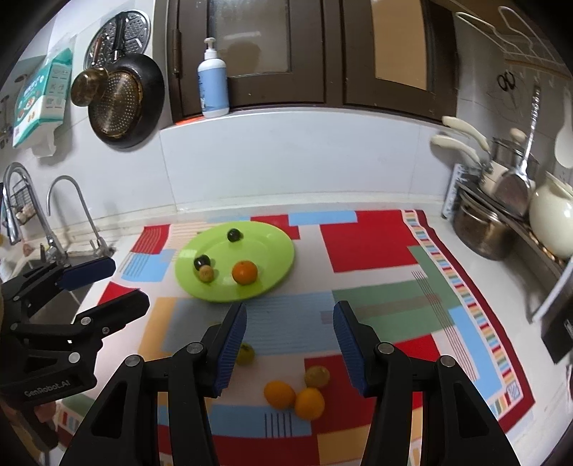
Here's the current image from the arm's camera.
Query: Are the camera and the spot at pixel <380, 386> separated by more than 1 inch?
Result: Yes
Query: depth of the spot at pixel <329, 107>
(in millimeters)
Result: Looks like 430 millimeters.
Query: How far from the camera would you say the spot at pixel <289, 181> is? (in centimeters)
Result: It's 47.2 centimeters away.
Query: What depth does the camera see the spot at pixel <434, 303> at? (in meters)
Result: The depth is 0.297 meters.
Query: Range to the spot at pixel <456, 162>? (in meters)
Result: I'd estimate 0.439 meters.
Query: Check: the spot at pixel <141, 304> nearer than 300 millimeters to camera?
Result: Yes
